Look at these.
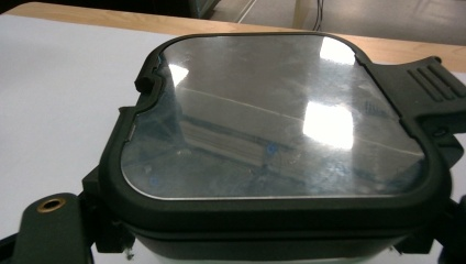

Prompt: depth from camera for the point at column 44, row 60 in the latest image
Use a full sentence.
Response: In camera coordinates, the point at column 44, row 60 in the latest image has a depth of 303 mm.

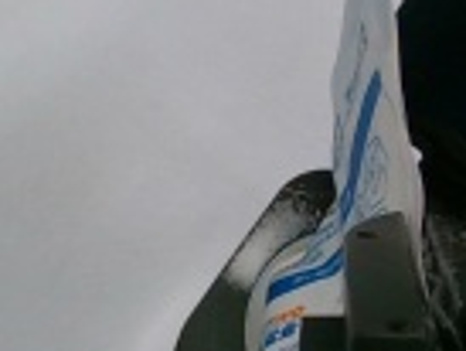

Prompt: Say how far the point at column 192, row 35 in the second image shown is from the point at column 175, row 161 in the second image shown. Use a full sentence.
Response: Taking depth into account, the point at column 192, row 35 in the second image shown and the point at column 175, row 161 in the second image shown are 55 mm apart.

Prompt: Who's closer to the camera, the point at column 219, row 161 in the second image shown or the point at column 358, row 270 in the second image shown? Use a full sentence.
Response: Comparing the point at column 219, row 161 in the second image shown with the point at column 358, row 270 in the second image shown, the nearer to the camera is the point at column 358, row 270 in the second image shown.

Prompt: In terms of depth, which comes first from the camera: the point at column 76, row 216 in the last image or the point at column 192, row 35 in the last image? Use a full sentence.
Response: Of the point at column 76, row 216 in the last image and the point at column 192, row 35 in the last image, nearest the camera position is the point at column 76, row 216 in the last image.

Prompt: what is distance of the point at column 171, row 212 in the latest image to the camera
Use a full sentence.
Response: Relative to the camera, the point at column 171, row 212 in the latest image sits at a depth of 265 mm.

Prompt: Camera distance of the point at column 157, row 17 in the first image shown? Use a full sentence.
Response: The point at column 157, row 17 in the first image shown has a depth from the camera of 407 mm.

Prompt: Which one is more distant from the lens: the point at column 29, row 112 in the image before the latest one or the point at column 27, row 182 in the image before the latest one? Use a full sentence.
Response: For the point at column 29, row 112 in the image before the latest one versus the point at column 27, row 182 in the image before the latest one, the deeper object is the point at column 29, row 112 in the image before the latest one.

